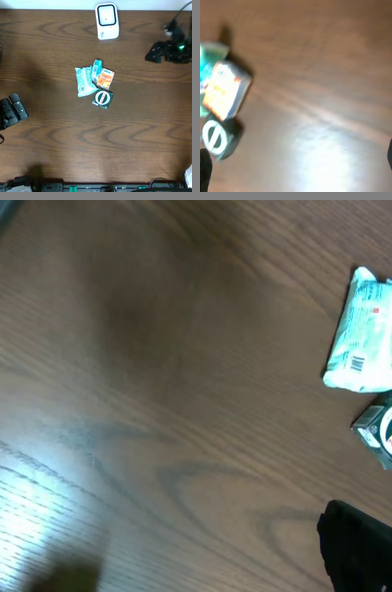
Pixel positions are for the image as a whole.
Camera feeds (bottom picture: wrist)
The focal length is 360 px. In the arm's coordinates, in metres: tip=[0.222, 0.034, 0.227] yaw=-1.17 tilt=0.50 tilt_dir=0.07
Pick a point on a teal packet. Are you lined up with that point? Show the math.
Teal packet: pixel (372, 343)
Going straight down, the gripper lands at: (100, 435)
Offset right in the image ≈ 0.259 m
Offset up in the image ≈ 0.091 m
Image right, in the arm's axes = (cos(yaw), sin(yaw)) = (cos(-1.17), sin(-1.17)) = (0.390, -0.921)
Image up, in the arm's axes = (-sin(yaw), cos(yaw)) = (0.921, 0.390)
Move = offset right × image right + offset up × image up = 0.259 × (0.390, -0.921) + 0.091 × (0.921, 0.390) = (0.185, -0.203) m
Goal = tip + move = (0.222, 0.034) + (0.185, -0.203) = (0.407, -0.169) m
Length of the move = √(0.185² + (-0.203)²) = 0.275 m
Lined up (within 0.02 m)? 0.275 ≥ 0.02, so no
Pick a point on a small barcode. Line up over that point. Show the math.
Small barcode: pixel (358, 363)
Going straight down, the gripper lands at: (100, 435)
Offset right in the image ≈ 0.247 m
Offset up in the image ≈ 0.071 m
Image right, in the arm's axes = (cos(yaw), sin(yaw)) = (cos(-1.17), sin(-1.17)) = (0.390, -0.921)
Image up, in the arm's axes = (-sin(yaw), cos(yaw)) = (0.921, 0.390)
Move = offset right × image right + offset up × image up = 0.247 × (0.390, -0.921) + 0.071 × (0.921, 0.390) = (0.162, -0.200) m
Goal = tip + move = (0.222, 0.034) + (0.162, -0.200) = (0.384, -0.166) m
Length of the move = √(0.162² + (-0.200)²) = 0.257 m
Lined up to begin with (within 0.02 m)? 0.257 ≥ 0.02, so no
